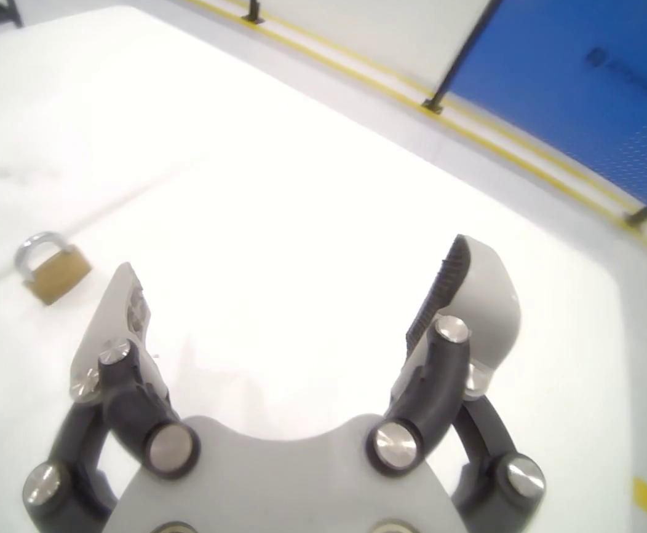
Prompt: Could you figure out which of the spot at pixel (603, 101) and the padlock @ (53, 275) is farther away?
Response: spot at pixel (603, 101)

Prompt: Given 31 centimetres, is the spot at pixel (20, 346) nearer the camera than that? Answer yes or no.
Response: Yes.

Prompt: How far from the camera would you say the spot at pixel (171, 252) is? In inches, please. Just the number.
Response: 10.6

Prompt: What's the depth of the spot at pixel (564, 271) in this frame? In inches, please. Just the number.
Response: 16.2

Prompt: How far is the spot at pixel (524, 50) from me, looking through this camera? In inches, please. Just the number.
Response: 60.9

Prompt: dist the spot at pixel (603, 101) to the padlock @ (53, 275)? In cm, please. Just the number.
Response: 235.6

